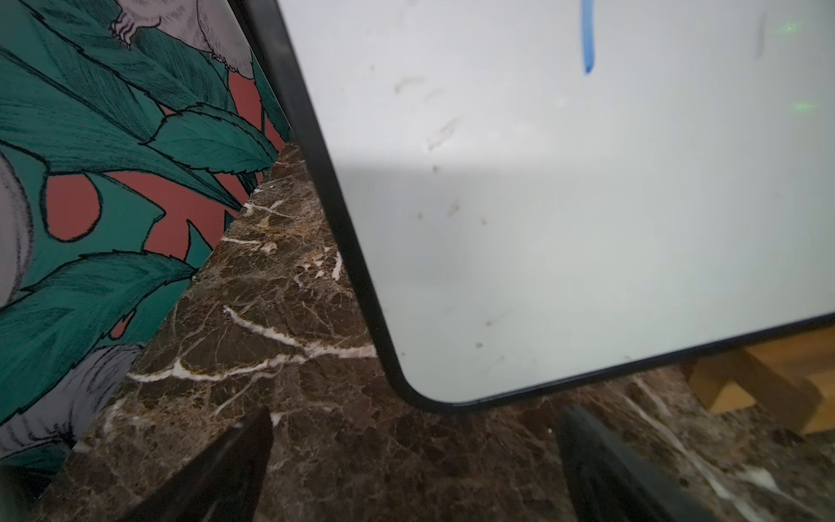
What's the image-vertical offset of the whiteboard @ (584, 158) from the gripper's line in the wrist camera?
0.076 m up
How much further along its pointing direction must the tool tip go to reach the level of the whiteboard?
0.007 m
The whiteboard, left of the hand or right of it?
right
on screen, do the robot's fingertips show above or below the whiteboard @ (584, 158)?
below
